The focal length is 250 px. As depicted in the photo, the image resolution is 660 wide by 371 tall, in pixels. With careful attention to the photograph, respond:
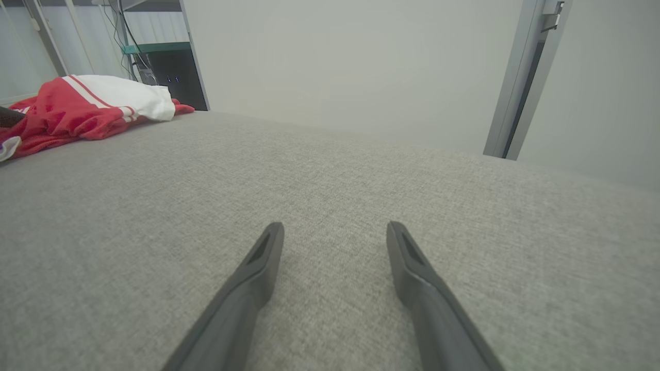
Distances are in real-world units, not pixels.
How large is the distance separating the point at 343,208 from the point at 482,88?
0.465m

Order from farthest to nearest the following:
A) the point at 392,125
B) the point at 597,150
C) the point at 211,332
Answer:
the point at 392,125 > the point at 597,150 > the point at 211,332

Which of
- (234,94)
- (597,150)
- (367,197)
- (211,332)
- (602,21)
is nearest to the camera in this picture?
(211,332)

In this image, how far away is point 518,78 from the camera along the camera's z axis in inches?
16.52

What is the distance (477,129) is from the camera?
49.8cm

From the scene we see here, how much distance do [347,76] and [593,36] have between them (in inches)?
16.87

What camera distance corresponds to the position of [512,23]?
1.296 ft

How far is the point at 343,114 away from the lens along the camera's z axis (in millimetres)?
657

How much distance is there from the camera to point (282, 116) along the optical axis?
787 millimetres

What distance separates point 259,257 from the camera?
87 millimetres

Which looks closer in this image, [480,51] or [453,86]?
[480,51]

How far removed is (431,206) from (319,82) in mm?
599

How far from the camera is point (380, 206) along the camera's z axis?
154 millimetres

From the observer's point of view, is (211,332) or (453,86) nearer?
(211,332)

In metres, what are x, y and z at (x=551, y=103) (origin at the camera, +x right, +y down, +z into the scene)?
(0.361, -0.166, 0.403)

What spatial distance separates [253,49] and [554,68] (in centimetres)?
70.4

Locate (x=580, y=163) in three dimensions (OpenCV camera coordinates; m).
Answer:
(0.421, -0.071, 0.414)

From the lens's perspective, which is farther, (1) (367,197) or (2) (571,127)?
(2) (571,127)

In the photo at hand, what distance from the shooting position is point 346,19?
53.9 centimetres

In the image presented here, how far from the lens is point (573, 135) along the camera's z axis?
0.404 metres

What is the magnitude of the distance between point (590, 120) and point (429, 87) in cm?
26.8

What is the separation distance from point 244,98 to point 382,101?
0.501 metres

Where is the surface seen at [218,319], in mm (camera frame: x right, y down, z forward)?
(-28, 29, 64)
